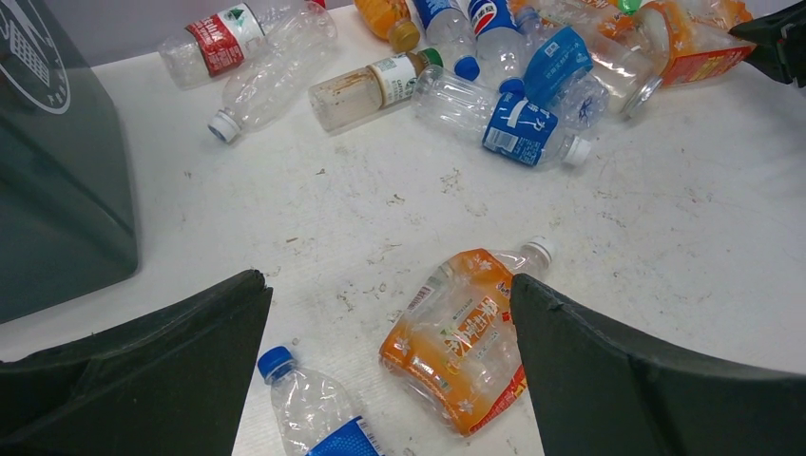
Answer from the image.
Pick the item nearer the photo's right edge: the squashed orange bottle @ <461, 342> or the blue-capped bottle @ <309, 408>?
the squashed orange bottle

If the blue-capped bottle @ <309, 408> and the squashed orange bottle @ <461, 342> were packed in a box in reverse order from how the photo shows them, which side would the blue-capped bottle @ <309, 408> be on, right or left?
right

